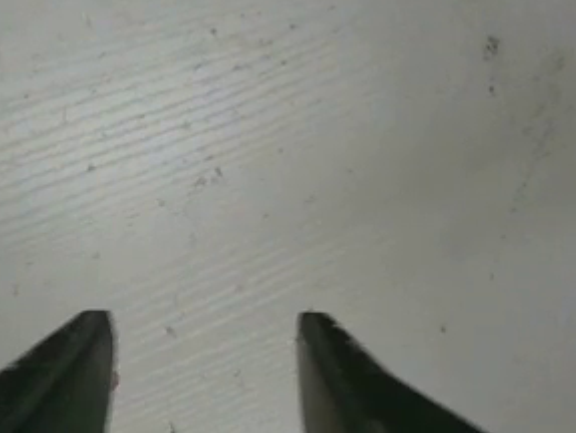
### what depth is point 354,45 at
From the viewpoint of this photo, point 354,45 is 30.2 cm away.

### Which is the closer of the two, point 183,75 or point 570,65?
Measured from the camera, the closer of point 183,75 and point 570,65 is point 183,75.

### distance point 532,303 and point 183,75
The straight-line distance between point 532,303 and point 183,75 is 16.2 cm.

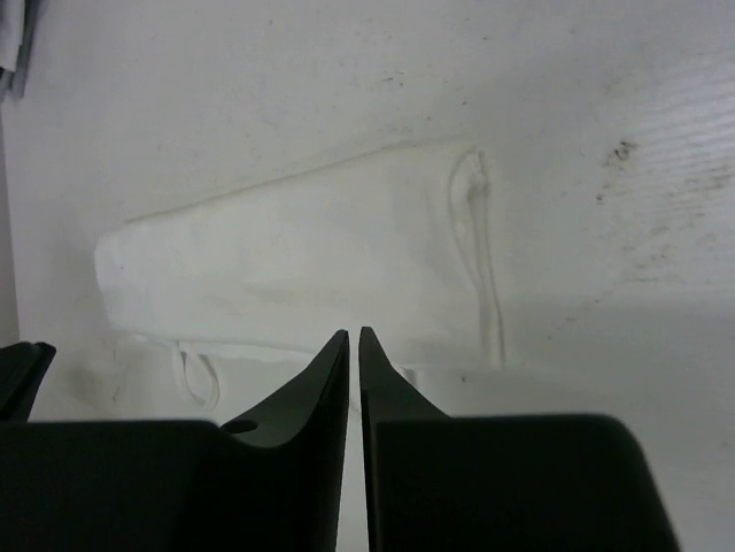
### what depth is point 24,296 at
From the viewpoint of this photo, point 24,296 is 58.2 cm away.

### Which is the closer of the two, point 302,207 or point 420,186?
Measured from the camera, the closer of point 302,207 and point 420,186 is point 420,186.

### distance point 457,266 and point 420,186
The straight-line distance between point 457,266 and point 420,186 is 4.3 cm.

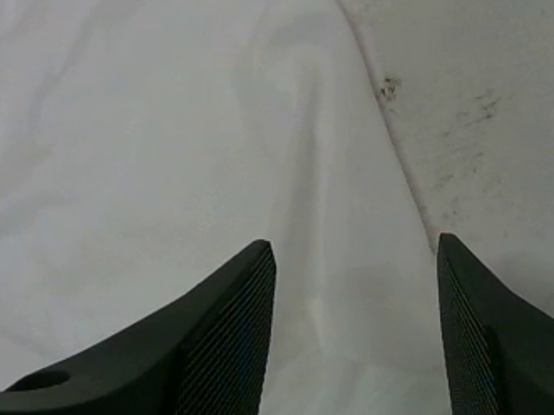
### what depth is point 420,86 at
From the viewpoint of this photo, point 420,86 is 18.5 cm away.

### Which is the closer of the two, point 34,231 or point 225,268?
Measured from the camera, the closer of point 34,231 and point 225,268 is point 225,268.

### distance point 34,231 and point 66,188
The straight-line distance between point 34,231 and point 66,188 is 3.1 cm.

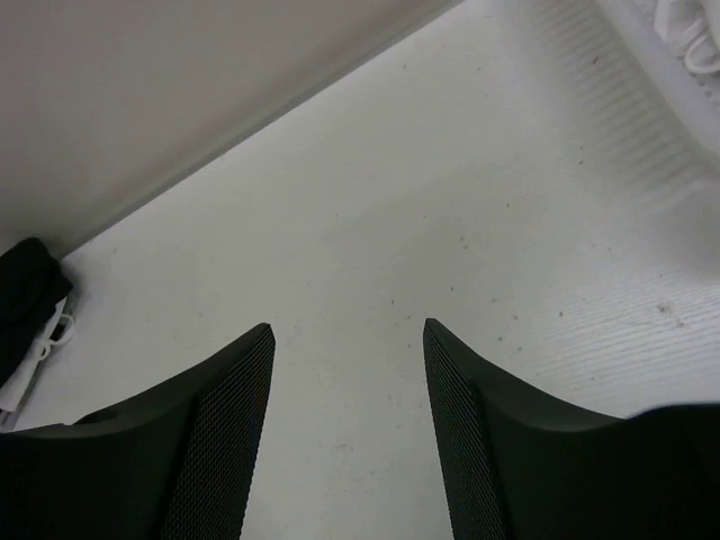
### what depth is point 597,510 at
From the viewpoint of this photo, point 597,510 is 4.6 cm away.

### Which is the closer of the two, point 41,309 or point 225,271?
Measured from the camera, the closer of point 41,309 and point 225,271 is point 225,271.

### distance point 41,309 and point 225,271
The straight-line distance between point 41,309 and point 225,271 is 29.4 cm.

